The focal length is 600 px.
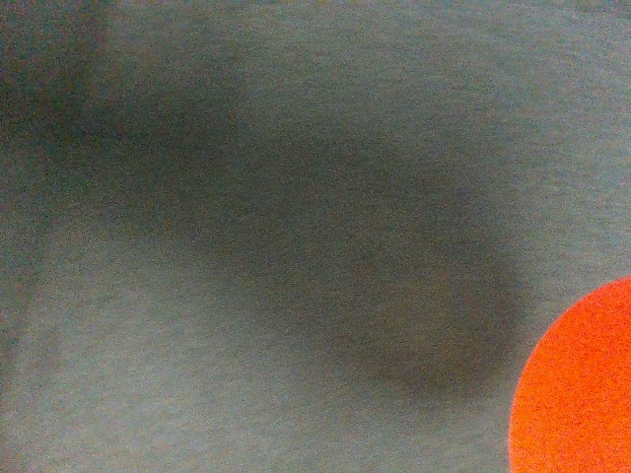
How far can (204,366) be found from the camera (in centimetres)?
17.1

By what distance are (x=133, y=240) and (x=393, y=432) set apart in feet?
0.300

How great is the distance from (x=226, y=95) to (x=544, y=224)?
0.096m

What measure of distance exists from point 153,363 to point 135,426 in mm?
19

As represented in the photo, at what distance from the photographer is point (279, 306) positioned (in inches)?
6.70

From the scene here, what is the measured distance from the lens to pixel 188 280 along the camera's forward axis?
0.559ft

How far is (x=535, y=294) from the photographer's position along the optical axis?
168 mm

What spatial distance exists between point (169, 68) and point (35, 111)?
1.56 inches

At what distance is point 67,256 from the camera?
6.73 inches

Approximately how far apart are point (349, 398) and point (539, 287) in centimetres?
6.2

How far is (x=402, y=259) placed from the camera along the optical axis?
0.554ft

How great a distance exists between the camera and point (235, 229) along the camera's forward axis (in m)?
0.170

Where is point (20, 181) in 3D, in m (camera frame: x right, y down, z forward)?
(-0.084, -0.016, 0.171)

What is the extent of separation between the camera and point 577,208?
16.7cm

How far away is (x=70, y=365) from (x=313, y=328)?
2.74 inches

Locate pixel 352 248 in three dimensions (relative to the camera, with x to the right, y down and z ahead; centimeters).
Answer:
(1.0, 0.3, 16.9)

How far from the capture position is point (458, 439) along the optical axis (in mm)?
170

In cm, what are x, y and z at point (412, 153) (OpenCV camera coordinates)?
(2.7, -2.4, 16.8)
